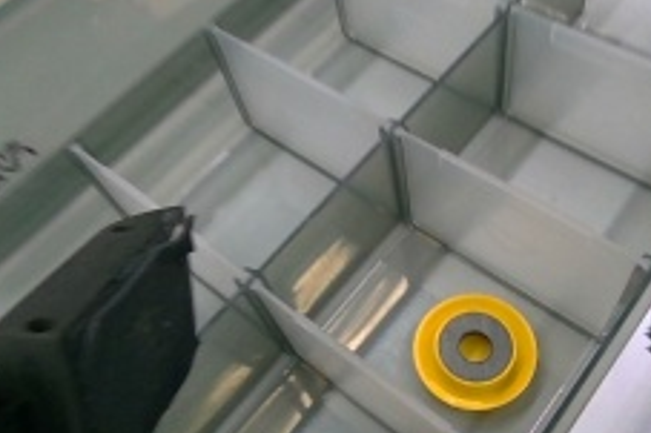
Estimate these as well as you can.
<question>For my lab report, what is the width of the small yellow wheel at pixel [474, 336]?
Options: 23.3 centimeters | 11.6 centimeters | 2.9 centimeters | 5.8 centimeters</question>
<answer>2.9 centimeters</answer>
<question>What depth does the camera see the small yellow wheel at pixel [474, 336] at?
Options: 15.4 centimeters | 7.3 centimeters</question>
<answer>15.4 centimeters</answer>
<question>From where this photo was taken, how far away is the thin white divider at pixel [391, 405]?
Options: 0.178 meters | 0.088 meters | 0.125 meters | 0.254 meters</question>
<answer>0.125 meters</answer>
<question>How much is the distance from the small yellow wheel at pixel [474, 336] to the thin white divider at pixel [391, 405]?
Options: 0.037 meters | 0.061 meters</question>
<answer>0.037 meters</answer>
